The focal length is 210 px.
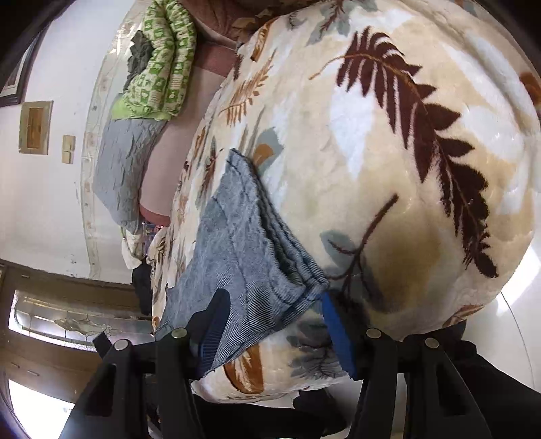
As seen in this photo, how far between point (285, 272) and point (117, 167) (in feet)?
2.942

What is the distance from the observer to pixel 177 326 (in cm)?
37.8

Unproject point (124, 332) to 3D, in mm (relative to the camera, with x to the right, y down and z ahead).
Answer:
(-1108, 696, 1129)

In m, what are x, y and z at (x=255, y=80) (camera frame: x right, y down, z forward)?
(-0.033, -0.270, 0.280)

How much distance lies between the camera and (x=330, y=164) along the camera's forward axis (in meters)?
0.123

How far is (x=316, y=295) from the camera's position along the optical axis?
0.408 feet

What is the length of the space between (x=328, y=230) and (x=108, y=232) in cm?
152.1

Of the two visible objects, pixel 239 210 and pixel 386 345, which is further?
pixel 239 210

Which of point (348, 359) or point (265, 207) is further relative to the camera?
point (265, 207)

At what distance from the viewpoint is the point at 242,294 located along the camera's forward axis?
174mm

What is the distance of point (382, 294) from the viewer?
0.097 metres

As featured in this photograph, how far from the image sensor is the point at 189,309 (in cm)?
32.3

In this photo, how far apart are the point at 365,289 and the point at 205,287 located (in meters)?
0.216

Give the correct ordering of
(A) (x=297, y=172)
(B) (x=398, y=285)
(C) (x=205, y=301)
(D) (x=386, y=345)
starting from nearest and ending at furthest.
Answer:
(D) (x=386, y=345) < (B) (x=398, y=285) < (A) (x=297, y=172) < (C) (x=205, y=301)

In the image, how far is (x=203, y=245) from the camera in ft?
0.892

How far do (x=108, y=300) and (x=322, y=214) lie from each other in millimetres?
1777

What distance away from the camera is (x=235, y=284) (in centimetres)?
18.8

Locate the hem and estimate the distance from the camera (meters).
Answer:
[298,280], 0.124 meters
